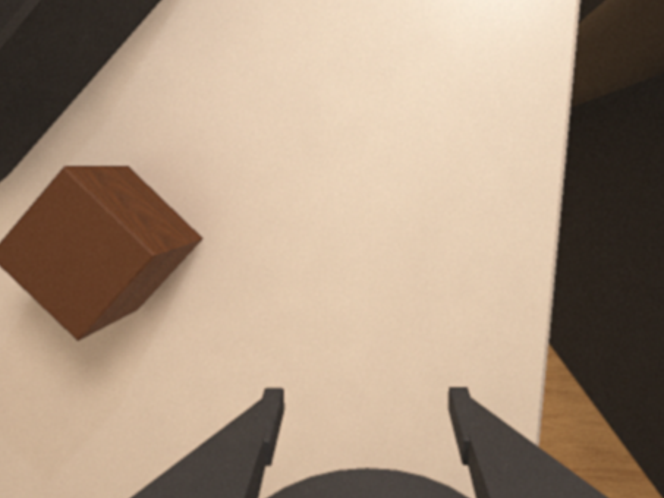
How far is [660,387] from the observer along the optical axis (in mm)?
620

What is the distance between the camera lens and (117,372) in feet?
0.964

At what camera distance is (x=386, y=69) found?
24.9 cm

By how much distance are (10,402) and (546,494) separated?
0.950 feet

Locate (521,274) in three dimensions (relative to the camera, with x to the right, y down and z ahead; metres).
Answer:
(0.089, 0.012, 0.254)

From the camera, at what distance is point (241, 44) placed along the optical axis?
0.846ft

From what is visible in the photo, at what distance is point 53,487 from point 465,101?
0.295 metres

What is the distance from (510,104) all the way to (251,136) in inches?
4.83

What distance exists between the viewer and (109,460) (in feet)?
0.993

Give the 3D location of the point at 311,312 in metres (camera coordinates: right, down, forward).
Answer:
(-0.010, 0.031, 0.273)

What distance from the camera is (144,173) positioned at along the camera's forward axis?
27.5cm

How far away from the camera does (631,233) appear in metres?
0.723

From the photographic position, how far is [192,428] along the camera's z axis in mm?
292

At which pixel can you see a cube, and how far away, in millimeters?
(94, 246), 228 millimeters

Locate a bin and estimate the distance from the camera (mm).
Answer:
(49, 30), 221 mm

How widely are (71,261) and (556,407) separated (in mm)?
1164
